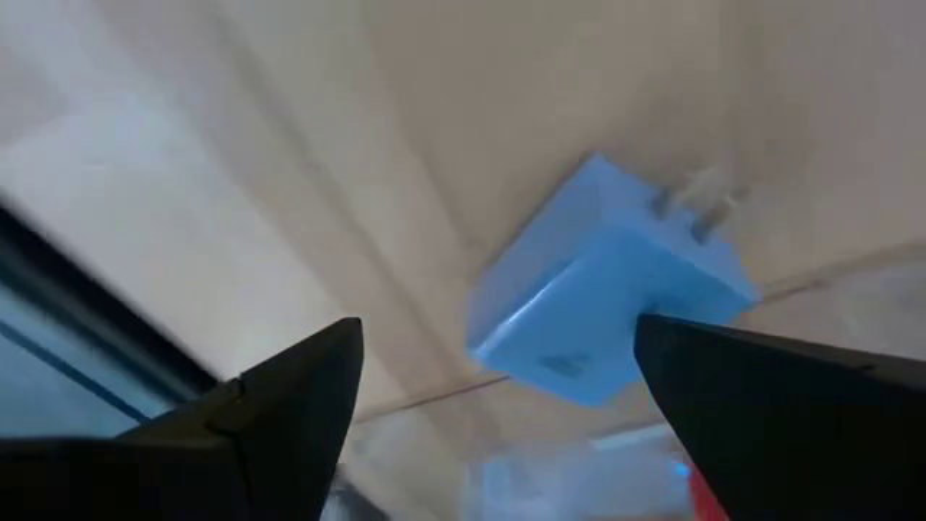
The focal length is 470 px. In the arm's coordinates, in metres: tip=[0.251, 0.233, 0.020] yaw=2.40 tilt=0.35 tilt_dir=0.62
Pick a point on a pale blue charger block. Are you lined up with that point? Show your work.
Pale blue charger block: pixel (602, 262)
Where the gripper would land: (507, 314)
Gap right in the picture: about 0.019 m
Gap up in the picture: about 0.018 m
Picture right, in the arm's axes = (cos(yaw), sin(yaw)) = (cos(2.40), sin(2.40)) = (-0.737, 0.675)
Picture up, in the arm's axes = (-sin(yaw), cos(yaw)) = (-0.675, -0.737)
Move = gap right * picture right + gap up * picture up = 0.019 * (-0.737, 0.675) + 0.018 * (-0.675, -0.737) = (-0.026, 0.000) m
Target = tip + move = (0.251, 0.233) + (-0.026, 0.000) = (0.225, 0.233) m
Distance to move = sqrt((-0.026)^2 + 0.000^2) = 0.026 m
Lined up (within 0.02 m)? 0.026 >= 0.02, so no
